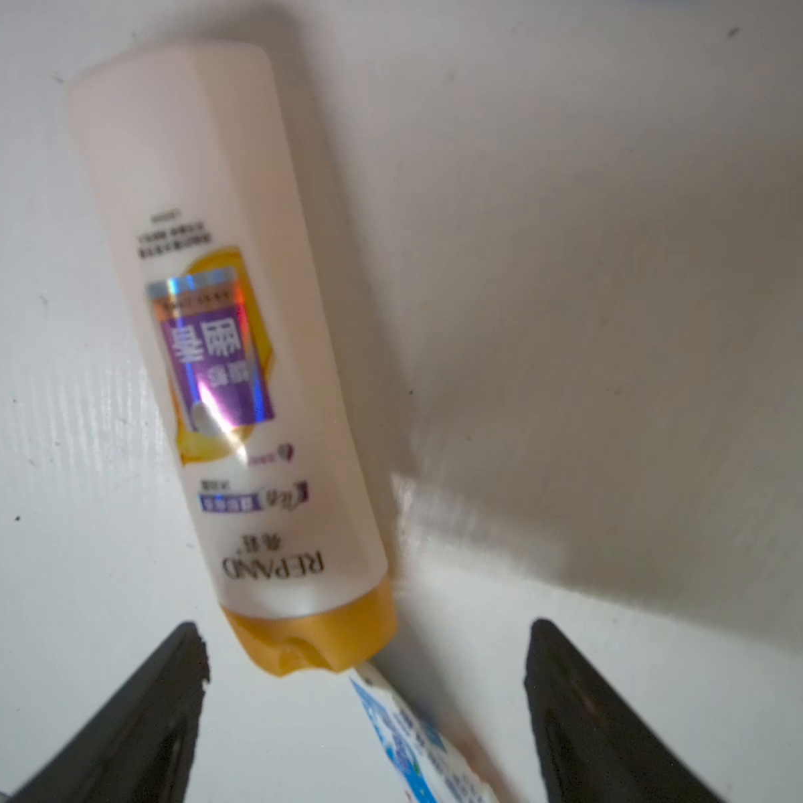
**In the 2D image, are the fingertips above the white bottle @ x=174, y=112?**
No.

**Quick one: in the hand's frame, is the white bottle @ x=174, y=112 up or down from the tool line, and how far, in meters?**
Up by 0.093 meters.

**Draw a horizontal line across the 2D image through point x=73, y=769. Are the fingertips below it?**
No.

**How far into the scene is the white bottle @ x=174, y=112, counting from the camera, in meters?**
0.075 meters.

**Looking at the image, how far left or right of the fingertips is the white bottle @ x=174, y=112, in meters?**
Left by 0.031 meters.

